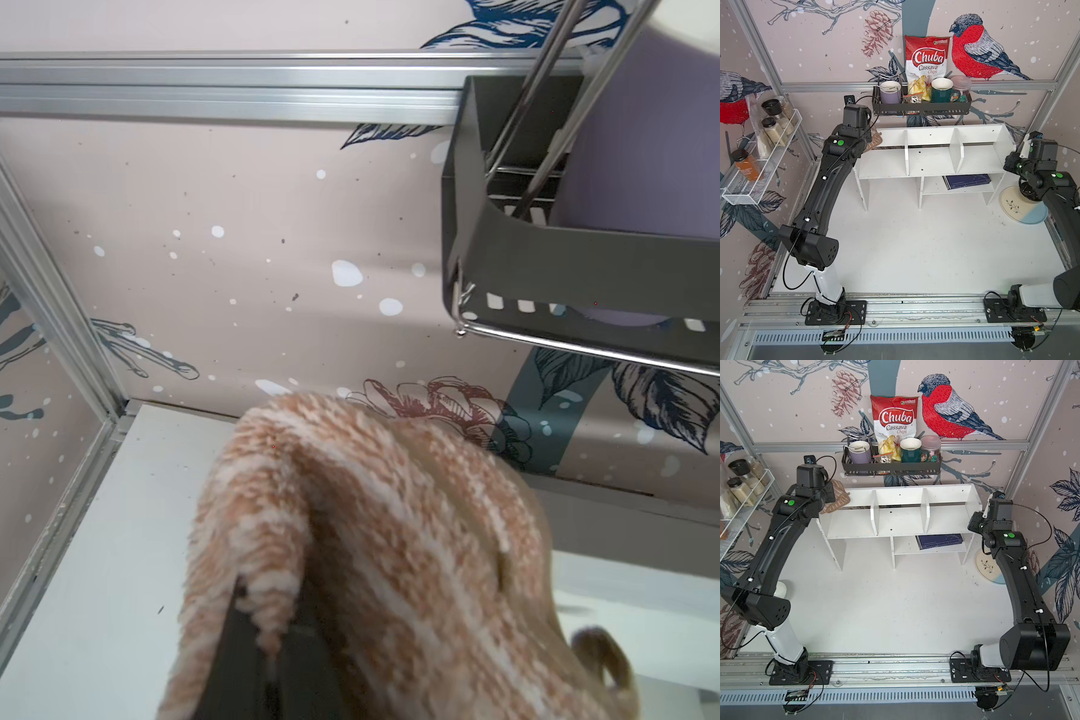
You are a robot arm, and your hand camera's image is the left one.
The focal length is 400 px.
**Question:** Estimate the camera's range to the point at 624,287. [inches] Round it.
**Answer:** It's roughly 7 in from the lens.

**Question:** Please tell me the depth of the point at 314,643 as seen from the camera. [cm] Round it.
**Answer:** Roughly 7 cm from the viewpoint.

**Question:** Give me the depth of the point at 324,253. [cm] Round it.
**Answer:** 39 cm.

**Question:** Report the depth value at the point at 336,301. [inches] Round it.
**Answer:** I'd say 17 in.

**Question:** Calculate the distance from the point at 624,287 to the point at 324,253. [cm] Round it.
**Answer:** I get 26 cm.

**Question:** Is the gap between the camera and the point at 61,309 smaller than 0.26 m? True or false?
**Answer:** false

